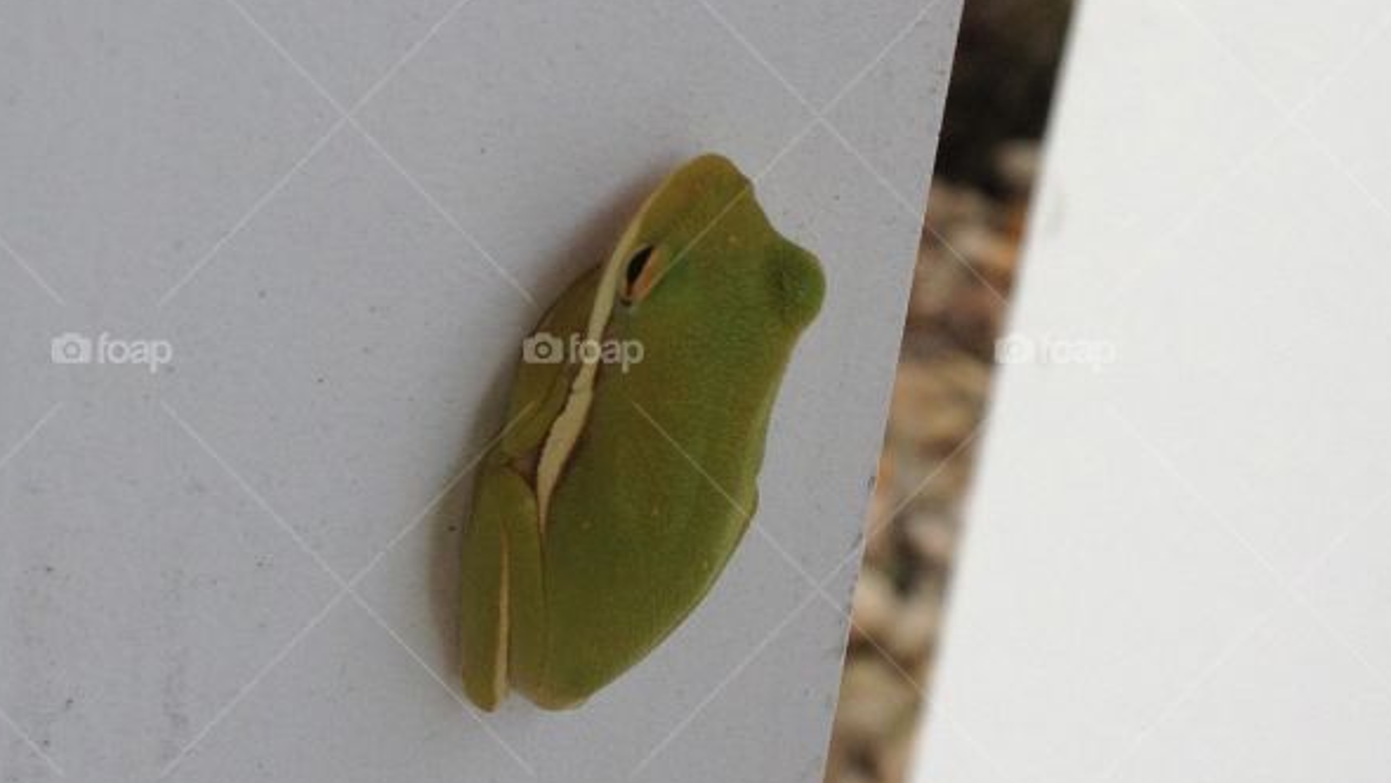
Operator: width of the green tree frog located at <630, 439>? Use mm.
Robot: 20 mm
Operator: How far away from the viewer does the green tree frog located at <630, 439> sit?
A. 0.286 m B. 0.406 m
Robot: A. 0.286 m
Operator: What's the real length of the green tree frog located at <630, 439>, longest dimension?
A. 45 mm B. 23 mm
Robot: A. 45 mm
